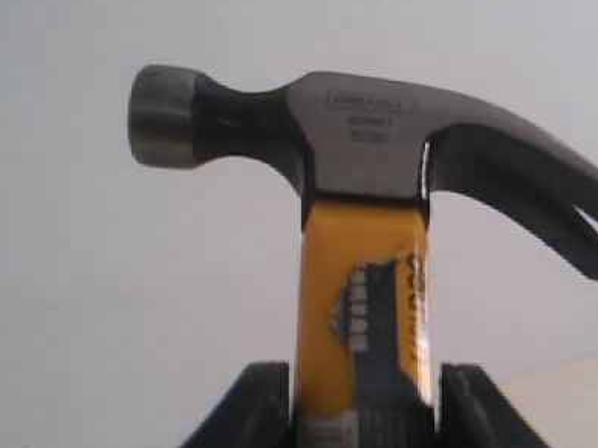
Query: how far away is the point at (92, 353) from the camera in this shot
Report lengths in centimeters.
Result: Around 55.6 cm
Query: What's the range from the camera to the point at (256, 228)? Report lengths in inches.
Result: Around 23.1 in
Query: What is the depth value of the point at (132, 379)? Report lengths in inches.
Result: Around 22.8 in
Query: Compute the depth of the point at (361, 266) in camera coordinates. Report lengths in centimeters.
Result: Around 11.0 cm
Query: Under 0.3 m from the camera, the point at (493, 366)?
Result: No
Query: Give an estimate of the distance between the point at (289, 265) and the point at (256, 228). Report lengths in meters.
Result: Around 0.048 m
